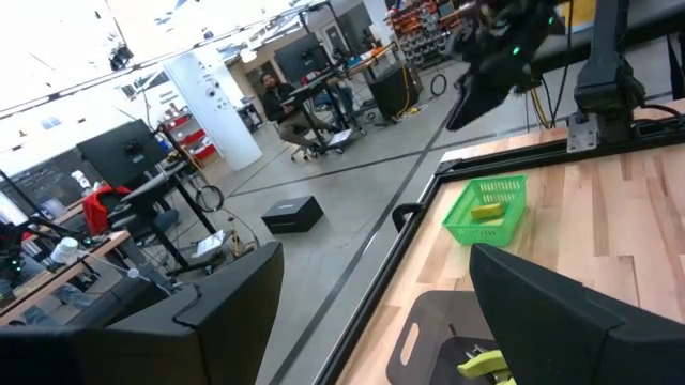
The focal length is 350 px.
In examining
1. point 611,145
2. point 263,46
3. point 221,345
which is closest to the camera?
point 221,345

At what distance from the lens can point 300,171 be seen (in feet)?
14.072

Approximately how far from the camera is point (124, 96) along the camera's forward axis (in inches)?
172.78

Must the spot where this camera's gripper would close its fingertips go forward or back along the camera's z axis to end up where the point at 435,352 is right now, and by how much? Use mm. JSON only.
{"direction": "forward", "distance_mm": 346}

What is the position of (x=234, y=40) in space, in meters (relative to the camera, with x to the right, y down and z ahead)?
(-1.586, -2.255, 4.944)

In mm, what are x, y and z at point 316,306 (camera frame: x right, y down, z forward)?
(-172, 641, 2035)

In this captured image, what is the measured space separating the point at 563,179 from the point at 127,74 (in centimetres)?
510.4

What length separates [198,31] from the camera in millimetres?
4682

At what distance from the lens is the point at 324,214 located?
3.069 meters

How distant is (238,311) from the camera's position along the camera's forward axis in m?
0.074

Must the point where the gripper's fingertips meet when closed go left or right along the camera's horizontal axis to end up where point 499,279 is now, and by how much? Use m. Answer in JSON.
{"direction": "right", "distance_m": 0.030}

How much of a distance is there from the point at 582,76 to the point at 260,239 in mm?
2970

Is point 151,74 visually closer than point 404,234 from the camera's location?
No

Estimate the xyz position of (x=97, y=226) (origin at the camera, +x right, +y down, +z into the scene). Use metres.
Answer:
(-1.918, 0.225, 2.661)

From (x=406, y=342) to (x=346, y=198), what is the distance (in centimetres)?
264.1

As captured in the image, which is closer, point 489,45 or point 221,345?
point 221,345

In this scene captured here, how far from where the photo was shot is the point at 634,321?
0.197 ft

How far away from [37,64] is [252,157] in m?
2.549

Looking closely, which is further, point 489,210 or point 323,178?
point 323,178

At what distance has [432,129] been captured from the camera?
11.465 ft

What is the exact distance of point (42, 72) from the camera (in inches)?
152.34

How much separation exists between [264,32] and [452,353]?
17.897 ft

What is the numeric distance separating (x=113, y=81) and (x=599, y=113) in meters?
5.139

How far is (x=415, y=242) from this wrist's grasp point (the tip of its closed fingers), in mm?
593

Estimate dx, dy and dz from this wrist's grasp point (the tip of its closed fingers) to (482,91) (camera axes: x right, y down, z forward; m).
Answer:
(0.171, -0.159, 0.347)

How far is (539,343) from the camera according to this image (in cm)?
7.5

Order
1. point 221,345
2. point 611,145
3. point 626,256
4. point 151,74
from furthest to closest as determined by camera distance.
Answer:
1. point 151,74
2. point 611,145
3. point 626,256
4. point 221,345
